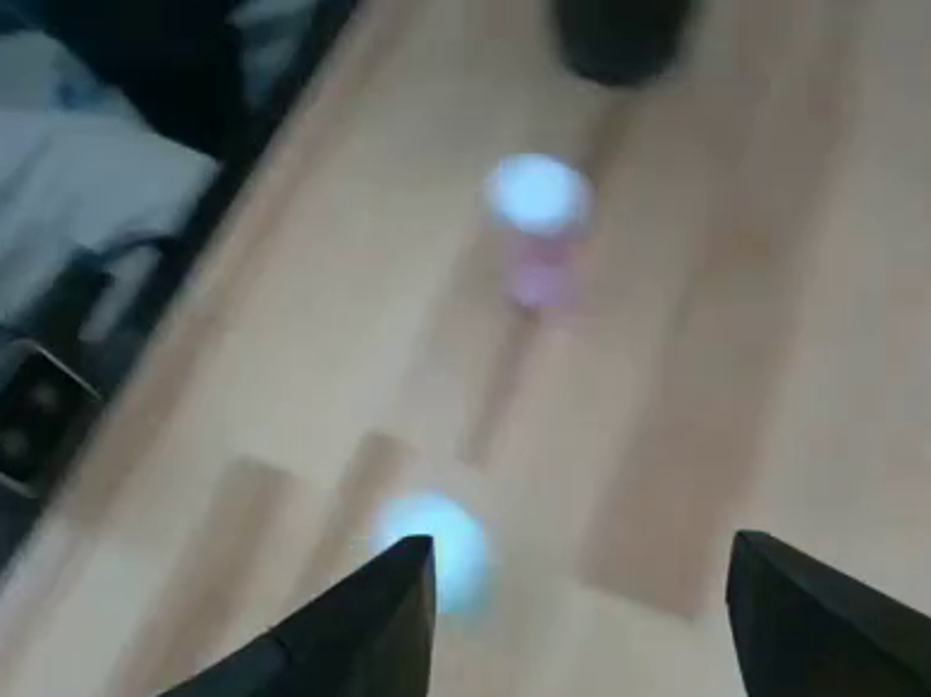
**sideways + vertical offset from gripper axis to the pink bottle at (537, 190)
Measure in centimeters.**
Left 0.4 cm; up 4.2 cm.

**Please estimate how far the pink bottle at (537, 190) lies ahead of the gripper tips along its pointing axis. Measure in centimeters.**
16.6 cm.

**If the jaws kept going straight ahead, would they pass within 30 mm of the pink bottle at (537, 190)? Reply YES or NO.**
NO.

